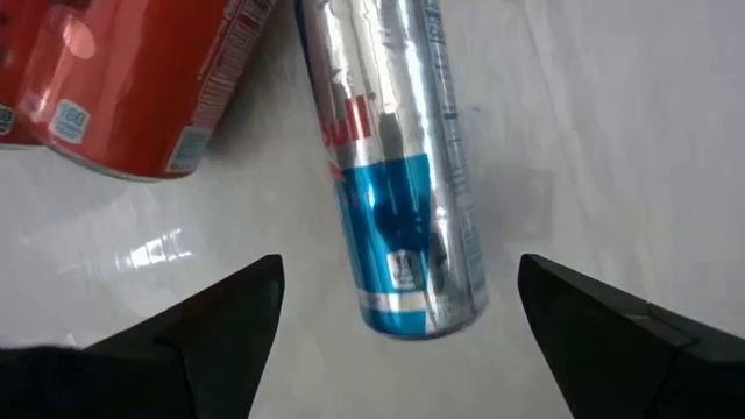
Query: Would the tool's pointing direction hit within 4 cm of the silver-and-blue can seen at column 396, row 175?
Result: Yep.
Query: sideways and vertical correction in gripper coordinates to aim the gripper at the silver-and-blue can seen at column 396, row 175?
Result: Left: 0.002 m, then up: 0.020 m.
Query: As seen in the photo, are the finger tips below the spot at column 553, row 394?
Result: Nope.
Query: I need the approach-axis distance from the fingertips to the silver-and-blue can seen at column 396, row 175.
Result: 0.031 m.
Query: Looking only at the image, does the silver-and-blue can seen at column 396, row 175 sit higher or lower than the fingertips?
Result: Higher.
